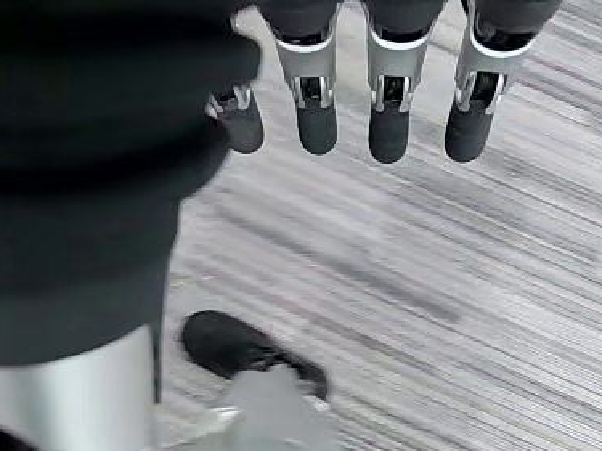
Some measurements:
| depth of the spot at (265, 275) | 58.6 centimetres. |
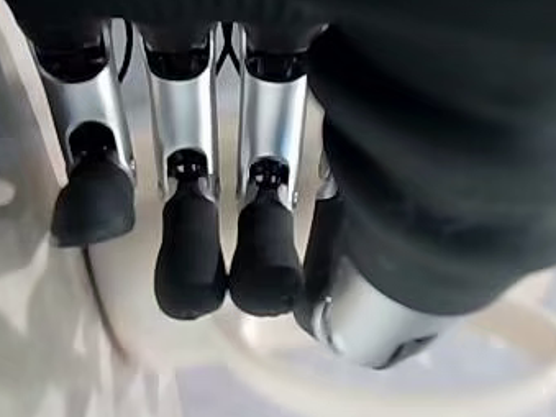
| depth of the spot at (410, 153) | 6.8 centimetres. |
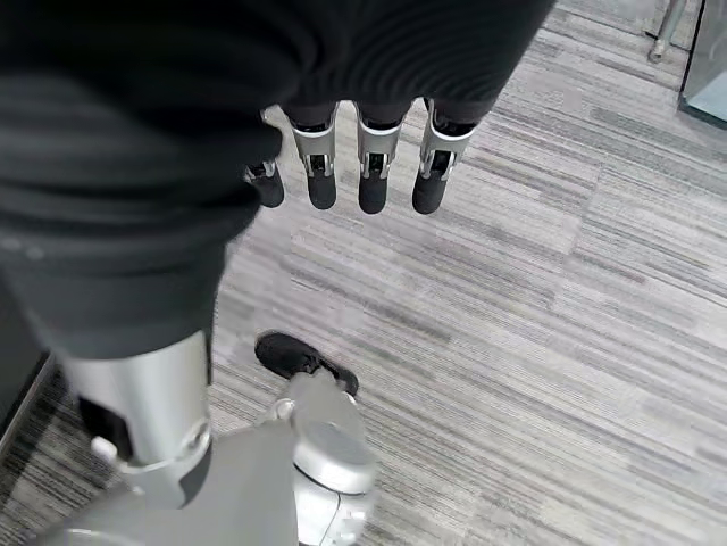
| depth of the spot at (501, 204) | 61.6 centimetres. |
